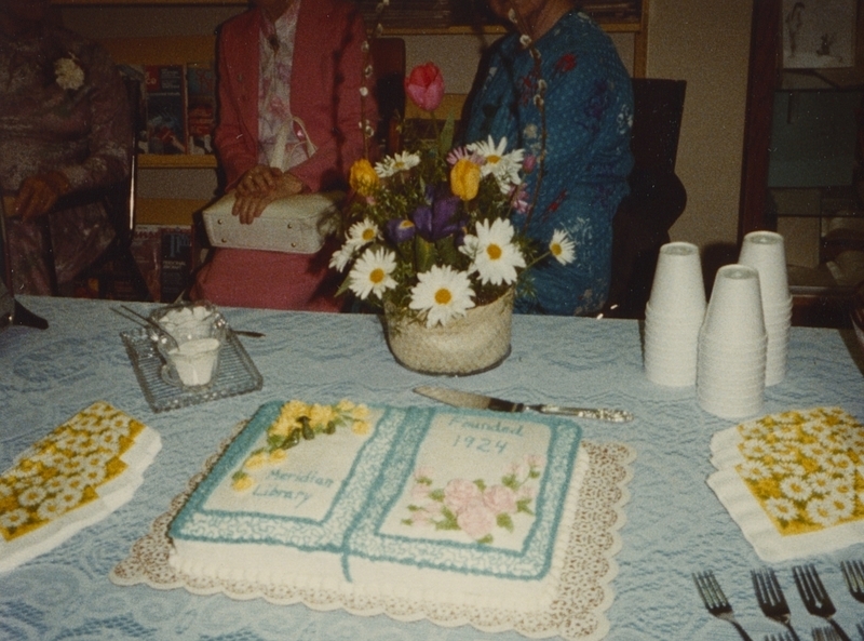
At full length, the cake knife @ 513,406 measures close to 0.9 feet.
The floral arrangement @ 439,221 measures 1.0 feet across.
In real life, the white lace placemat @ 538,625 is about 1.7 feet long.
Measured along its longest side, the white frosting cake @ 389,505 is about 1.3 feet.
From the camera's viewpoint, the farther of the silver tray and the white frosting cake @ 389,505 is the silver tray.
